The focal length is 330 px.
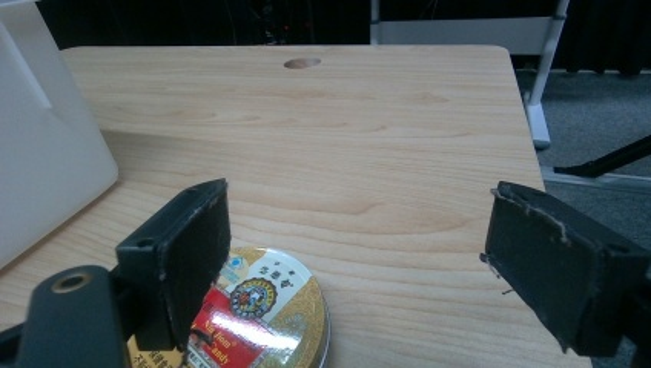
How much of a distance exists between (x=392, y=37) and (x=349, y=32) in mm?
542

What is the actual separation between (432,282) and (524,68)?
6.542 feet

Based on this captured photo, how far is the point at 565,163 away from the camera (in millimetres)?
1202

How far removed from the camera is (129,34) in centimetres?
186.0

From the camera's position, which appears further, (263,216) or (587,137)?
(587,137)

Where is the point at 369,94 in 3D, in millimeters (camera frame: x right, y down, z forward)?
(45, -90, 331)

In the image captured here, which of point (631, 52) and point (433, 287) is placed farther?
point (631, 52)

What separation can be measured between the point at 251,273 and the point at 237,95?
26.9 cm

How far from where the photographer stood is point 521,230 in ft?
0.27

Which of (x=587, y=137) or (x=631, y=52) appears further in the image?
(x=631, y=52)

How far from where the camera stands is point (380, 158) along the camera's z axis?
237 millimetres

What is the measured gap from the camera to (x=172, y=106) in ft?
1.16

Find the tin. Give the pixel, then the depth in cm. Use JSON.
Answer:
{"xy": [261, 315], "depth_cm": 12.1}

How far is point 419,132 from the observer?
262 mm

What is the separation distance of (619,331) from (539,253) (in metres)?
0.02

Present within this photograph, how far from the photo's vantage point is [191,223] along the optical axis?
0.07 m

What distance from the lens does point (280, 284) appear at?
0.13m

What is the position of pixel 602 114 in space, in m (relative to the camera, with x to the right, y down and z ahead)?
(1.224, -0.311, 1.452)
